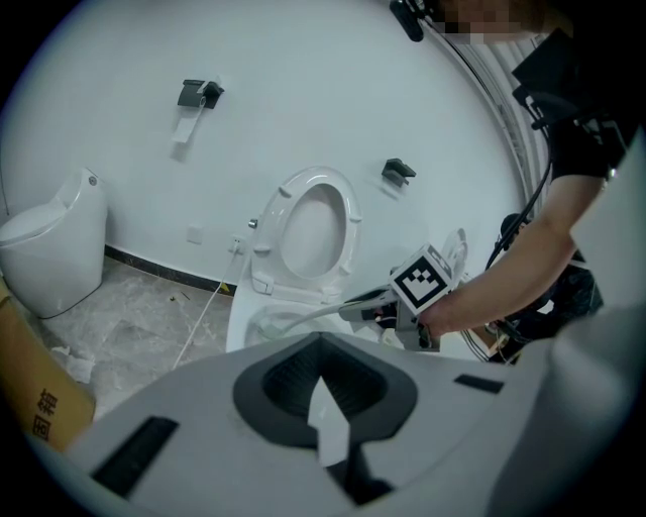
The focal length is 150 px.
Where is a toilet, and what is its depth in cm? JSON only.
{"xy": [301, 257], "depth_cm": 54.2}
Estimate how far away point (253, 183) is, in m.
0.678
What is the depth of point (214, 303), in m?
0.782
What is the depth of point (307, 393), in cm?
8.4
